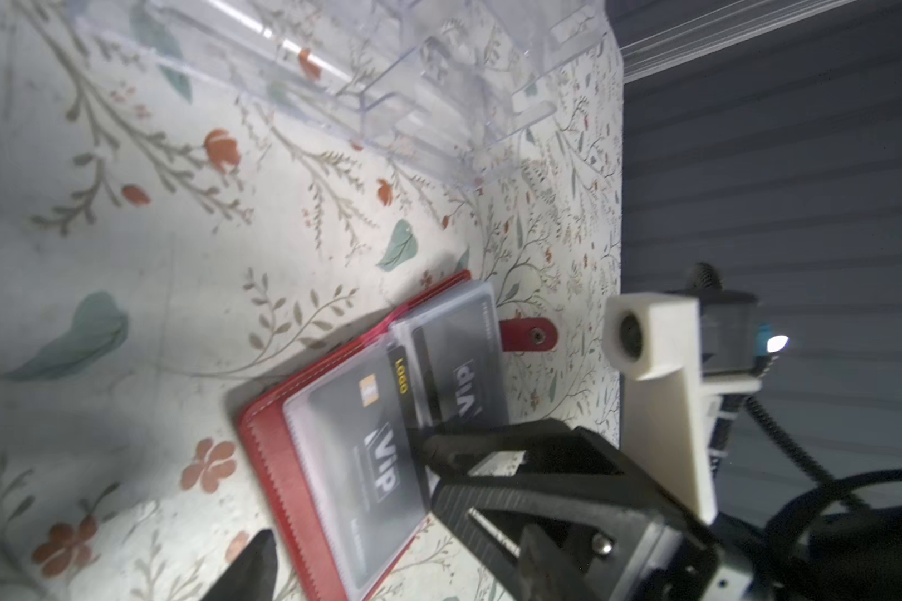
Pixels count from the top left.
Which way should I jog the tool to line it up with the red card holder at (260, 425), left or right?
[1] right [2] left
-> [2] left
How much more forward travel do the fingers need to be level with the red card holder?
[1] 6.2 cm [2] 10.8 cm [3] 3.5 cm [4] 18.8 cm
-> [3] 3.5 cm
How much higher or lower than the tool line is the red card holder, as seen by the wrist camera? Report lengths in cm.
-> Up by 0.7 cm
